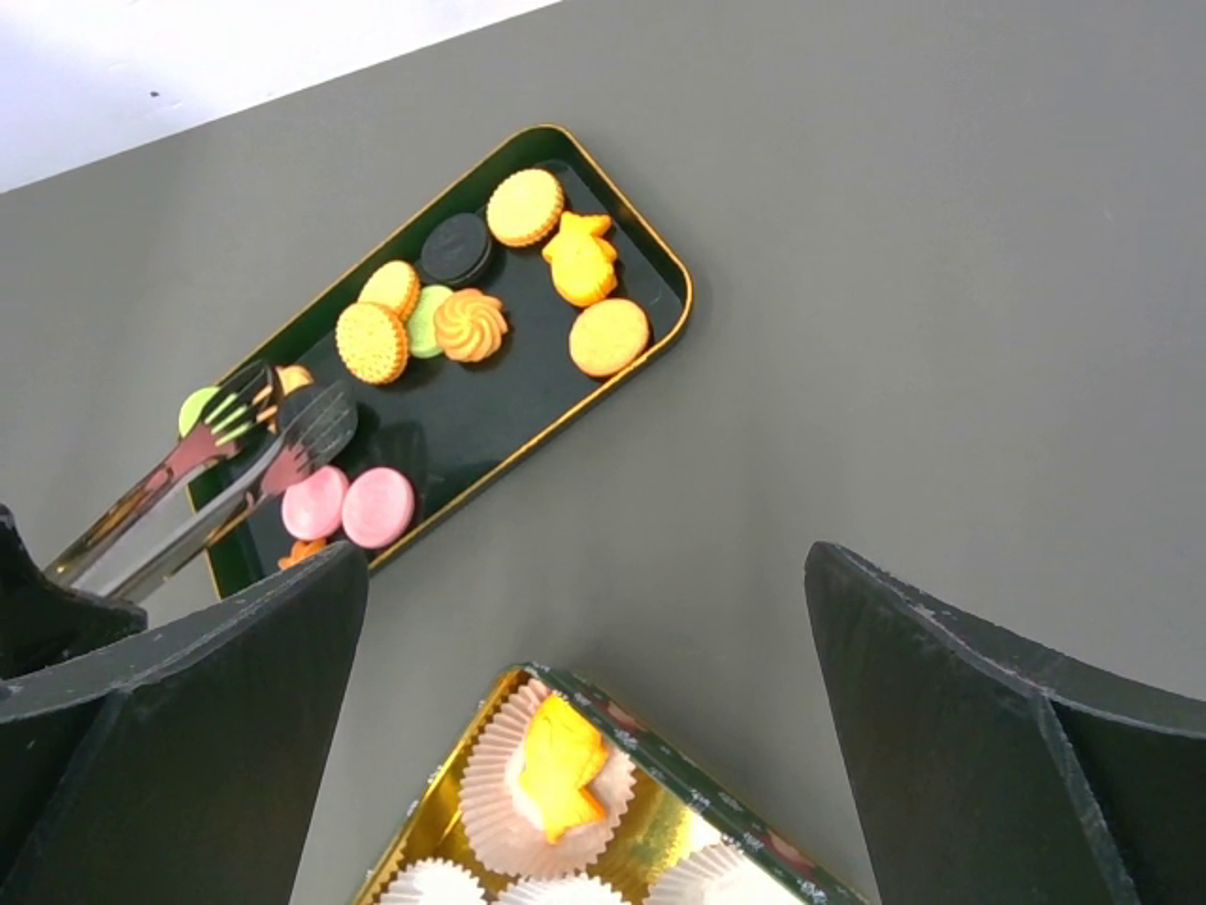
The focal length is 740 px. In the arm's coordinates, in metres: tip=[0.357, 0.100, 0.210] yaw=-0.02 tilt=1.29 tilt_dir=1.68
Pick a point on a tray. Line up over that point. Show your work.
Tray: at (449, 425)
Going straight down, the gripper lands at: (761, 668)
Error right in the image ~ -0.164 m
Error up in the image ~ 0.139 m
Image right, in the arm's axes = (cos(yaw), sin(yaw)) = (cos(-0.02), sin(-0.02)) = (1.000, -0.020)
Image up, in the arm's axes = (-sin(yaw), cos(yaw)) = (0.020, 1.000)
Move = error right * image right + error up * image up = -0.164 * (1.000, -0.020) + 0.139 * (0.020, 1.000) = (-0.161, 0.142) m
Goal = tip + move = (0.357, 0.100) + (-0.161, 0.142) = (0.196, 0.242) m
Length of the move = sqrt((-0.161)**2 + 0.142**2) = 0.215 m
Lined up to begin with (within 0.02 m)? 0.215 >= 0.02, so no
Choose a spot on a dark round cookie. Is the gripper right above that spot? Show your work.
Dark round cookie: at (458, 249)
Going straight down, the gripper lands at: (761, 668)
Error right in the image ~ -0.158 m
Error up in the image ~ 0.247 m
Image right, in the arm's axes = (cos(yaw), sin(yaw)) = (cos(-0.02), sin(-0.02)) = (1.000, -0.020)
Image up, in the arm's axes = (-sin(yaw), cos(yaw)) = (0.020, 1.000)
Move = error right * image right + error up * image up = -0.158 * (1.000, -0.020) + 0.247 * (0.020, 1.000) = (-0.153, 0.250) m
Goal = tip + move = (0.357, 0.100) + (-0.153, 0.250) = (0.204, 0.350) m
Length of the move = sqrt((-0.153)**2 + 0.250**2) = 0.293 m
Lined up (within 0.02 m)? 0.293 >= 0.02, so no
